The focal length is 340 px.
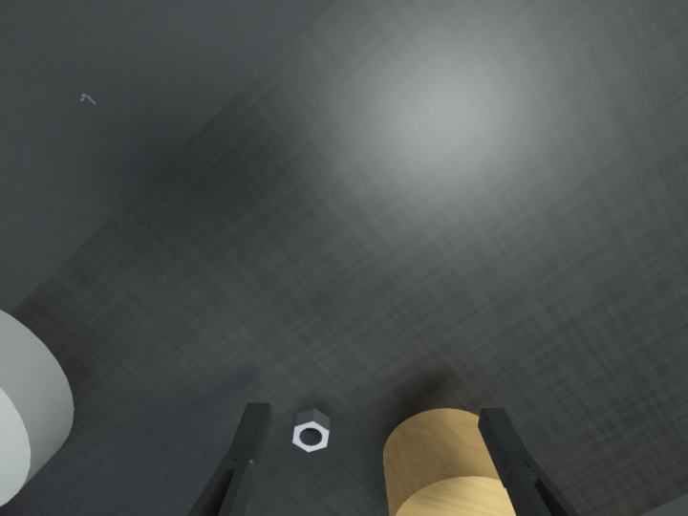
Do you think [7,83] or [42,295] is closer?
[7,83]

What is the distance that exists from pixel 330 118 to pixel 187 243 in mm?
76

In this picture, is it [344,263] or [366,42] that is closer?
[366,42]

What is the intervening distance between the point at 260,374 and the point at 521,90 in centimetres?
15.7

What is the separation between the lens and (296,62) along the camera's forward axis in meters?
0.119

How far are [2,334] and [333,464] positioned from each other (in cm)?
16.0

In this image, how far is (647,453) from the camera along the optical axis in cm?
17.2

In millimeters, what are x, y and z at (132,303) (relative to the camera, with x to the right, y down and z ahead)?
(-92, 20, 149)

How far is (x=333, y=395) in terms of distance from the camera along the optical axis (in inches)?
6.41

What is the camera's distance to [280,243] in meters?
0.140

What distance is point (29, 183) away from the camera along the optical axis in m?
0.134

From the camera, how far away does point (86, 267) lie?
0.144 metres

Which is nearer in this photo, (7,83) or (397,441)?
(7,83)

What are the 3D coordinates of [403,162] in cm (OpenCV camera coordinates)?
(2.3, -3.6, 12.9)

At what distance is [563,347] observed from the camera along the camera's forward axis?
0.503 feet

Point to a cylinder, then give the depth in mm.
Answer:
(441, 468), 136 mm

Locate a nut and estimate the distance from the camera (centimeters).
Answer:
[309, 437], 16.6 centimeters

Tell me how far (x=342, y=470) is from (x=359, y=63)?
0.187 metres

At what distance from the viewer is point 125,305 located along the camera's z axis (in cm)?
14.9
